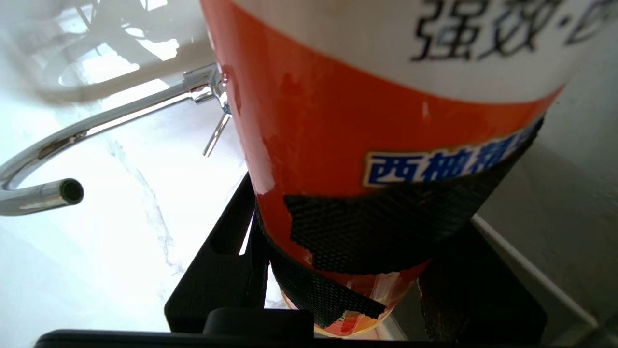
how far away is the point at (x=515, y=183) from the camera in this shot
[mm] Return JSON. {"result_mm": 374}
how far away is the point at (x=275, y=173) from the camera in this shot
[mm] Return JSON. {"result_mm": 63}
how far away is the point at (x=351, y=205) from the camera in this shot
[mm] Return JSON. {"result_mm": 61}
